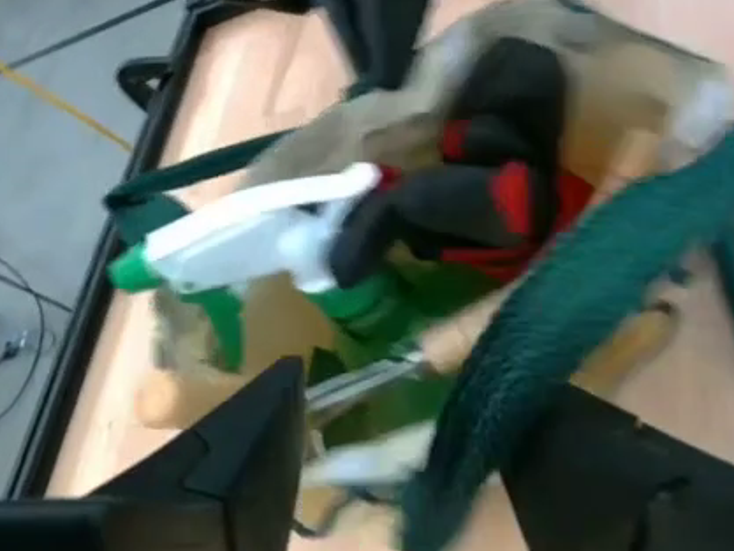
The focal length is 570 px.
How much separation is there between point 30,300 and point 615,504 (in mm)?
2331

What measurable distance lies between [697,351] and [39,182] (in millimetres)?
2697

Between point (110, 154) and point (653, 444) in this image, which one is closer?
point (653, 444)

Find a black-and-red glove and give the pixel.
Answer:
(490, 161)

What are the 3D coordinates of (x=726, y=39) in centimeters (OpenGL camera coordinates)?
(19.8, 13.1, -32.3)

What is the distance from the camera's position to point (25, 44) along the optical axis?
3224 mm

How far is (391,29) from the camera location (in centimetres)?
19.2

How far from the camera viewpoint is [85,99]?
2.568 metres

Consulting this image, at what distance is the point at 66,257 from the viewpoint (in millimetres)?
2047

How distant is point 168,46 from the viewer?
96.68 inches

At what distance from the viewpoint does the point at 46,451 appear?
0.403 m

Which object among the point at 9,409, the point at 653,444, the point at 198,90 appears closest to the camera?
the point at 653,444

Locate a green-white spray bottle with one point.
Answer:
(261,240)

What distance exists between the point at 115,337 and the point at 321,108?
243 millimetres

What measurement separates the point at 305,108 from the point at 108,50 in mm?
2725

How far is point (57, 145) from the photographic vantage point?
2.488 metres

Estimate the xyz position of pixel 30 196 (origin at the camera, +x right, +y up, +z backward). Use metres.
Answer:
(-1.457, 0.343, -2.375)

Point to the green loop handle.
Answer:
(613, 231)

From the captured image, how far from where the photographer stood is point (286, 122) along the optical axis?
1.523ft

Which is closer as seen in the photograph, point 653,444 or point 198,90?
point 653,444
